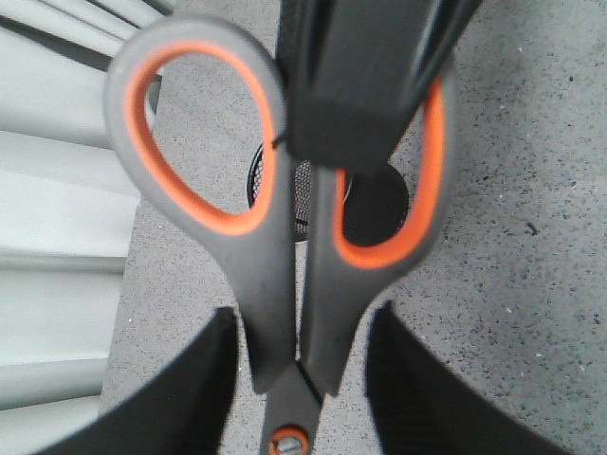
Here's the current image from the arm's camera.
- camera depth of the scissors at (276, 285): 4.0 inches
